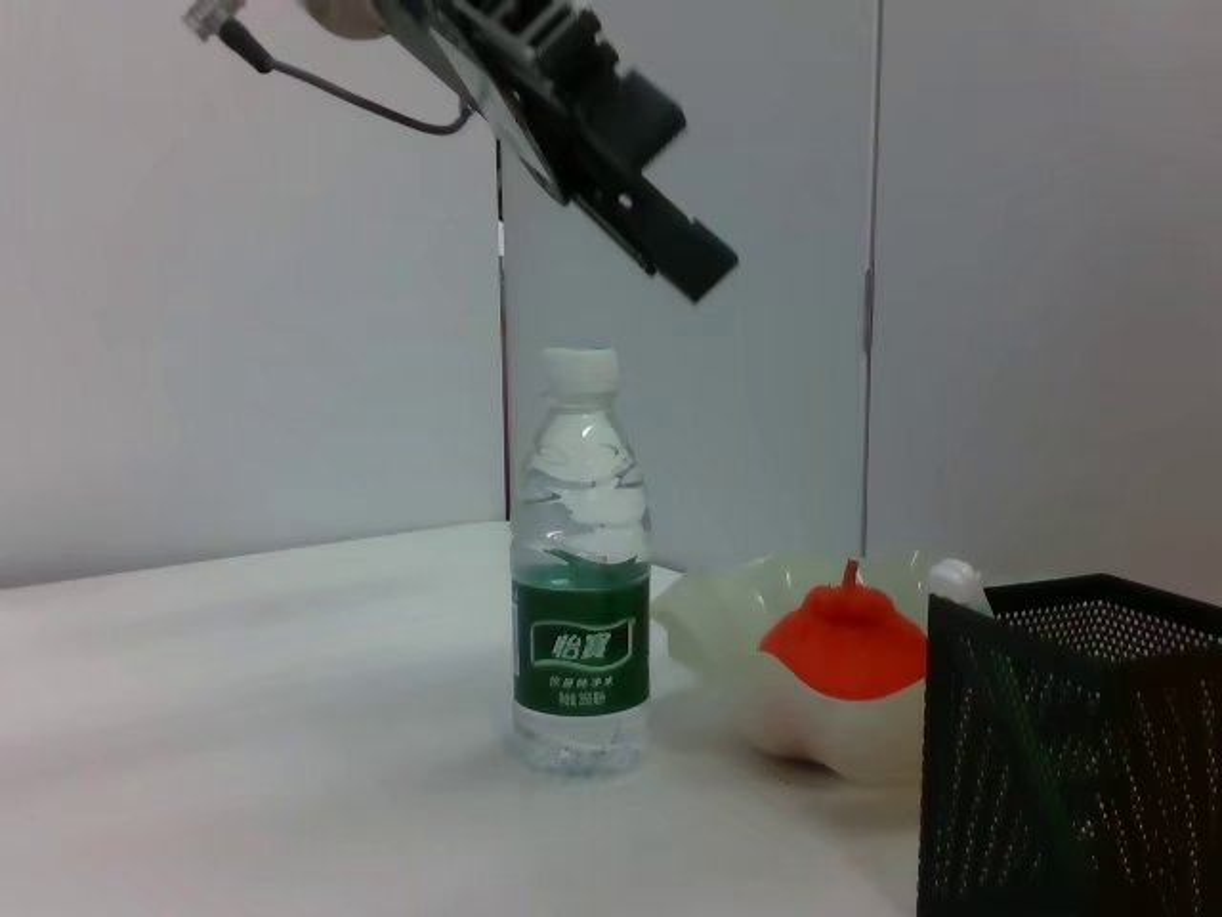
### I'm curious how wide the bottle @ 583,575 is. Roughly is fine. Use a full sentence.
The physical width of the bottle @ 583,575 comes out to 6 cm.

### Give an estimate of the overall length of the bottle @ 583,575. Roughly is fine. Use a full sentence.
The estimated length of the bottle @ 583,575 is 18 cm.

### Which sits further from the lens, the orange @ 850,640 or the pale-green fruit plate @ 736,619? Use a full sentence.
Measured from the camera, the farther of the pale-green fruit plate @ 736,619 and the orange @ 850,640 is the pale-green fruit plate.

